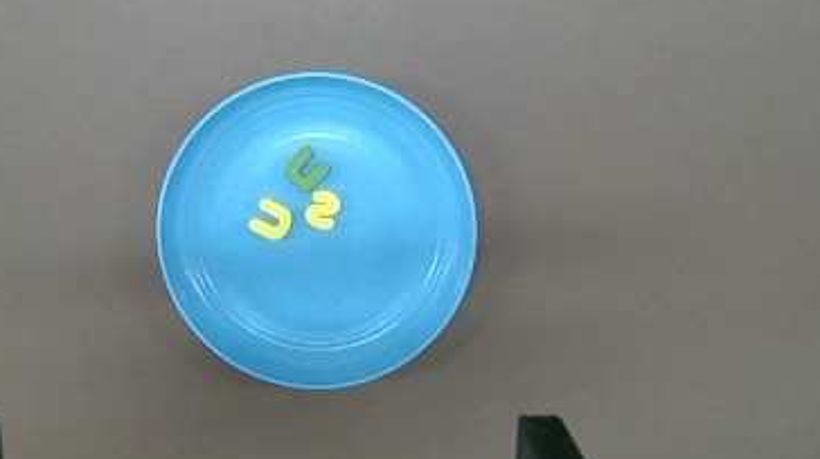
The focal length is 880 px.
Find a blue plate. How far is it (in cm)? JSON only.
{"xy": [318, 205], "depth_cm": 55.4}
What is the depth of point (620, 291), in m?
0.562
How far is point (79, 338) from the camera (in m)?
0.569
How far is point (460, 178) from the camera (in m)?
0.536
